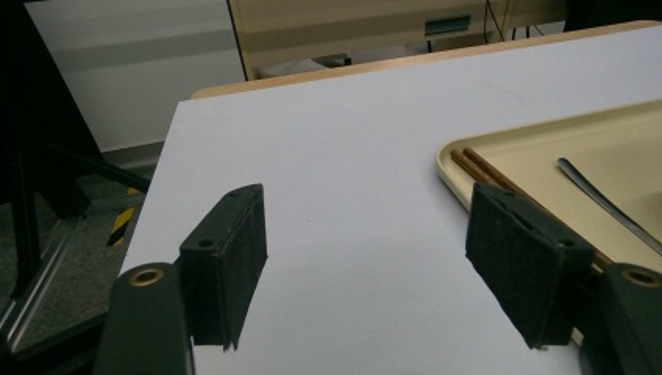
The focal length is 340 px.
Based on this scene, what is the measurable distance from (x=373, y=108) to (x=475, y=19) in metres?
1.442

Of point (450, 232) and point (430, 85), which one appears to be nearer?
point (450, 232)

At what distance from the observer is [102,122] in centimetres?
133.8

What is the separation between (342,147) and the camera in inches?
11.86

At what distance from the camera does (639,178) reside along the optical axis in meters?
0.235

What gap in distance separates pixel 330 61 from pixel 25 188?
1614 mm

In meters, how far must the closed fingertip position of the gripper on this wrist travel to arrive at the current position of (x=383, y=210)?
0.123

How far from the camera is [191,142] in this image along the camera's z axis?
329 millimetres

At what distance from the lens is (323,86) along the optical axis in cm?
41.7

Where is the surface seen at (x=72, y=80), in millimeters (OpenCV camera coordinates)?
(-943, -386, 1223)

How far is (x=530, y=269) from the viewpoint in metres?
0.076

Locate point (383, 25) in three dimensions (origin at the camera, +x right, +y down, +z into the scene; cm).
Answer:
(21.7, -68.0, 143.0)

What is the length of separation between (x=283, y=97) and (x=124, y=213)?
1086mm

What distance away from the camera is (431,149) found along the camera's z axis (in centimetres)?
28.8

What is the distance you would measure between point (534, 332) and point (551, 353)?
0.334 feet

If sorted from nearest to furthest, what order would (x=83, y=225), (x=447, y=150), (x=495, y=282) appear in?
1. (x=495, y=282)
2. (x=447, y=150)
3. (x=83, y=225)

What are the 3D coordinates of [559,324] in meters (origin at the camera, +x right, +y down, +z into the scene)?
(0.048, 0.029, 0.071)

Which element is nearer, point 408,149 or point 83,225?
point 408,149

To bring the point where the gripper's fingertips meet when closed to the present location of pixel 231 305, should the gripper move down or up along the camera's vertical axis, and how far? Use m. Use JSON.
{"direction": "down", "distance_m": 0.018}

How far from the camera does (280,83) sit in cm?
49.3

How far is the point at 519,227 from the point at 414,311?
10.5 centimetres

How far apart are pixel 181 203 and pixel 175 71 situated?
123.2cm

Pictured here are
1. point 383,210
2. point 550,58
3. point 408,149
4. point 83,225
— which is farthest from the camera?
point 83,225

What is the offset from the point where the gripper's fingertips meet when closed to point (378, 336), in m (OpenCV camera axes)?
(0.013, 0.064, 0.048)

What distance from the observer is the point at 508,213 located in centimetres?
8.5

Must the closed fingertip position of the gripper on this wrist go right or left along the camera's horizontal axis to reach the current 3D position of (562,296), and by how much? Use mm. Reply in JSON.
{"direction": "right", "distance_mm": 38}

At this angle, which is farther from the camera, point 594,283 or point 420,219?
point 420,219
